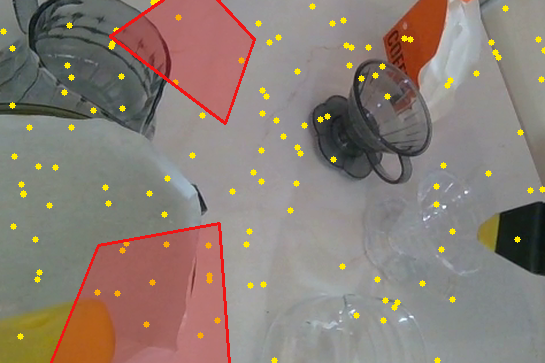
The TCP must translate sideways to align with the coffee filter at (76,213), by 9.9 cm to the left.
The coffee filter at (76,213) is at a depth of 17.3 cm.
